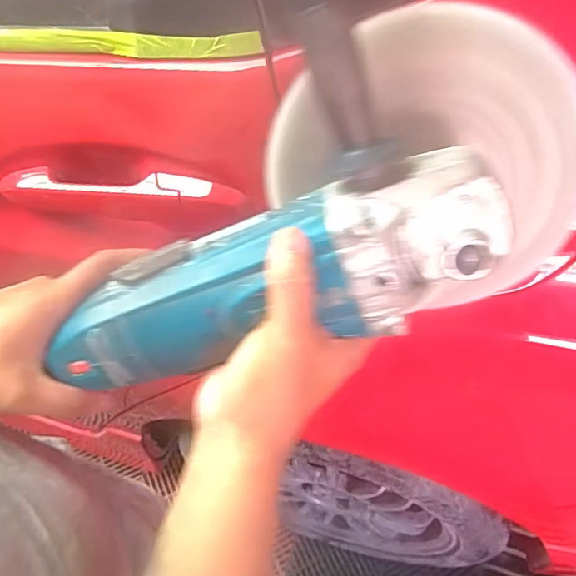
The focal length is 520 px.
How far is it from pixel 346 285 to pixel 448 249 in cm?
6.5

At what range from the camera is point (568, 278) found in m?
0.411

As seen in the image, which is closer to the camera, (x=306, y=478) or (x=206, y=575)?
(x=206, y=575)

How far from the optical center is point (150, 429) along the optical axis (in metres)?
1.004

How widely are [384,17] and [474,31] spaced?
60 mm

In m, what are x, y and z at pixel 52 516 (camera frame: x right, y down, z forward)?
(-0.138, 0.134, 0.319)

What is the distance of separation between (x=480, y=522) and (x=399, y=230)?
65.5 centimetres

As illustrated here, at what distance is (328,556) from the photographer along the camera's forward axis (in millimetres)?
1162

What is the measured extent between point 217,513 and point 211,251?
14.7cm

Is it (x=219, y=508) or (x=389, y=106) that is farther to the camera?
(x=389, y=106)

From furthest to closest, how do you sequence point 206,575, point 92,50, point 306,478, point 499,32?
point 306,478 → point 92,50 → point 499,32 → point 206,575

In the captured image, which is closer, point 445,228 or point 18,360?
point 445,228

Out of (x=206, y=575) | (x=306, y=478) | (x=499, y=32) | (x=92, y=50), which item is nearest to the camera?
(x=206, y=575)

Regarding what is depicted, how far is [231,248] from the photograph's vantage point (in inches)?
12.23

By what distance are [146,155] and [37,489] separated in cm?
27.3

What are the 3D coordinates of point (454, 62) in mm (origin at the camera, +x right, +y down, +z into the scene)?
(111, -150, 333)

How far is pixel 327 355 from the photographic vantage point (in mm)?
309

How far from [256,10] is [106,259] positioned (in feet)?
0.703

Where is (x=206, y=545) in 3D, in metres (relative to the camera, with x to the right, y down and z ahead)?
(-0.043, 0.136, 0.284)

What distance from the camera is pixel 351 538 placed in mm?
1126

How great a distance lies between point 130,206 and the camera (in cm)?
47.2

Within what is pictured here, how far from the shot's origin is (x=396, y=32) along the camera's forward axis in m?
0.328

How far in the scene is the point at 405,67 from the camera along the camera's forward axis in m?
0.335
